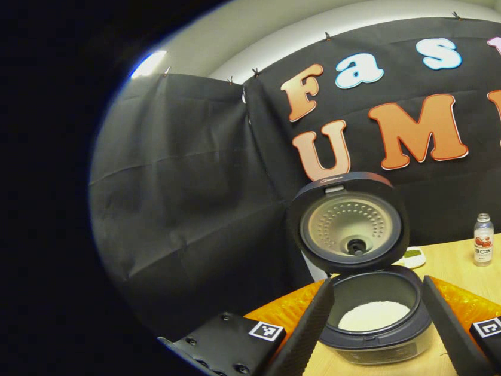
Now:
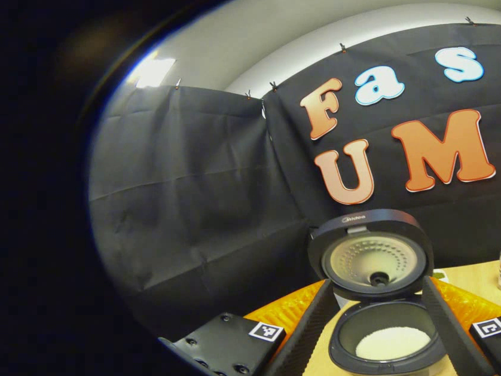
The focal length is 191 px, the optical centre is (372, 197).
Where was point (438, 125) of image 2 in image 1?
[414, 108]
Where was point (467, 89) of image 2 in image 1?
[444, 76]
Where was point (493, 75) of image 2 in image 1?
[470, 64]
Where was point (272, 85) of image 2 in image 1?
[255, 71]
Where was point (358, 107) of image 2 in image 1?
[337, 90]
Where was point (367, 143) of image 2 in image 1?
[345, 124]
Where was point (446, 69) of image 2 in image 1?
[425, 57]
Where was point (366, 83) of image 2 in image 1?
[347, 69]
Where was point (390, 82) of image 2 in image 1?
[370, 68]
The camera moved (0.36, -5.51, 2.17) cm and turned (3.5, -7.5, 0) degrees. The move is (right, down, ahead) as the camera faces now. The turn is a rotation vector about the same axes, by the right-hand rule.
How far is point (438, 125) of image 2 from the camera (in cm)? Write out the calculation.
Same point in image 1: (414, 108)
Lens distortion: too large to triangulate
Depth by eye ≈ 68.4 cm
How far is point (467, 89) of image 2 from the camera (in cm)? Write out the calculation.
Same point in image 1: (444, 76)
Lens distortion: too large to triangulate
Depth by eye ≈ 59.5 cm
